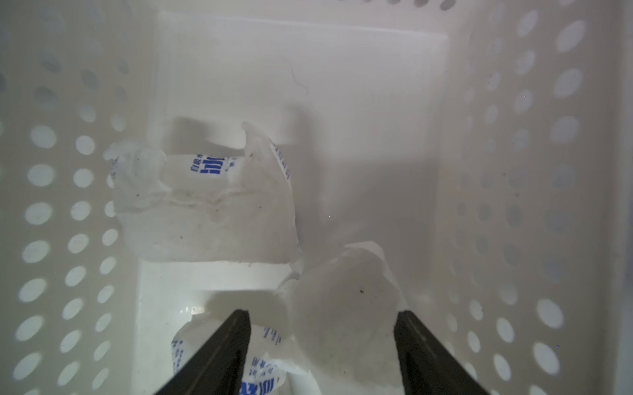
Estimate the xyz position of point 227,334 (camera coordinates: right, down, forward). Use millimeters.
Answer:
(-34, 48, 83)

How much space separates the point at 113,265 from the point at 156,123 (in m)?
0.082

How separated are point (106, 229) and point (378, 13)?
197 mm

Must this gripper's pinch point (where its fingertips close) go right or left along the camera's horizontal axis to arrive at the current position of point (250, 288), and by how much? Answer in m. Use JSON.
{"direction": "left", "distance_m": 0.045}

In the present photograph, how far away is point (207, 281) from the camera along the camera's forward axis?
0.471 ft

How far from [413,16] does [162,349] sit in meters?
0.254

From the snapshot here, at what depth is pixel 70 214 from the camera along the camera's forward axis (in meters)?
0.107

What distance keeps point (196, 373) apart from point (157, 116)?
137mm

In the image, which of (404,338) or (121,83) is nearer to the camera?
(404,338)

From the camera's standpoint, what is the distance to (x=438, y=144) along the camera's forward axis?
139 mm

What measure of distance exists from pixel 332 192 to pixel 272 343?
91 millimetres

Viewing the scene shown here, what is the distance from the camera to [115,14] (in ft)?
0.395

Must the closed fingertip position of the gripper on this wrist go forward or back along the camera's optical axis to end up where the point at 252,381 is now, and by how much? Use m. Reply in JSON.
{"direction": "forward", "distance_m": 0.023}

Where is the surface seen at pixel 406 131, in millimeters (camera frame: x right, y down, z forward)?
(54, -38, 138)

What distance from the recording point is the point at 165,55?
0.138 meters

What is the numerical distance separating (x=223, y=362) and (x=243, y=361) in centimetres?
2.0

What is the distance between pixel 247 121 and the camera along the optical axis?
138 millimetres

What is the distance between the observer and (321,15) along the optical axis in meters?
0.136

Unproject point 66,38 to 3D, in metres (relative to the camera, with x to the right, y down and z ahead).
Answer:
(-0.116, -0.068, 0.102)

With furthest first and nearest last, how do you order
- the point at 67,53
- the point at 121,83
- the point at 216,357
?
the point at 121,83, the point at 67,53, the point at 216,357

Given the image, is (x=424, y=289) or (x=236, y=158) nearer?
(x=236, y=158)

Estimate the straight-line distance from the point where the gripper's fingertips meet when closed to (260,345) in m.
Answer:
0.056

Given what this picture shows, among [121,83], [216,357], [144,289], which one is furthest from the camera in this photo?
[144,289]

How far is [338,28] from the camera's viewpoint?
13.6 centimetres

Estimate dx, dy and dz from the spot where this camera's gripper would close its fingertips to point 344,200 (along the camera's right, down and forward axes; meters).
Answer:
(0.016, -0.048, 0.045)

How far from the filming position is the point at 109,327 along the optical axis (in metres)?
0.128

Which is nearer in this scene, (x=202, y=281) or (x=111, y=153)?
(x=111, y=153)
